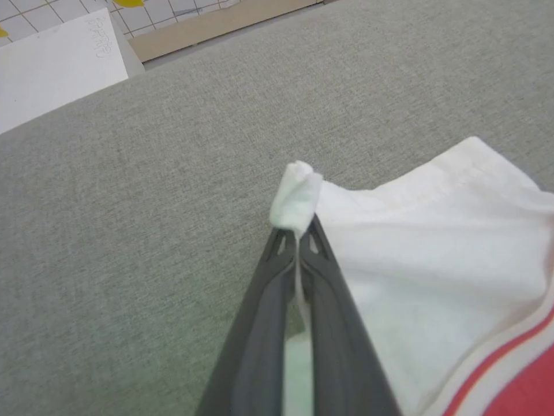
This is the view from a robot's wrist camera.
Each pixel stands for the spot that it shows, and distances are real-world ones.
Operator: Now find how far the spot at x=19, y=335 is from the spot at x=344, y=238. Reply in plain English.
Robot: The 3D distance between the spot at x=344, y=238 and the spot at x=19, y=335 comes to 13.7 cm.
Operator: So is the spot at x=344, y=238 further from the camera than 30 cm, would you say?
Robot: no
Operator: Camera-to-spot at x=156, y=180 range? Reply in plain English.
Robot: The spot at x=156, y=180 appears at a camera distance of 13.3 cm.
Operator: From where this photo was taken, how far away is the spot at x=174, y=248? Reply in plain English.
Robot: Along the camera's viewing axis, the spot at x=174, y=248 is 12.0 cm out.
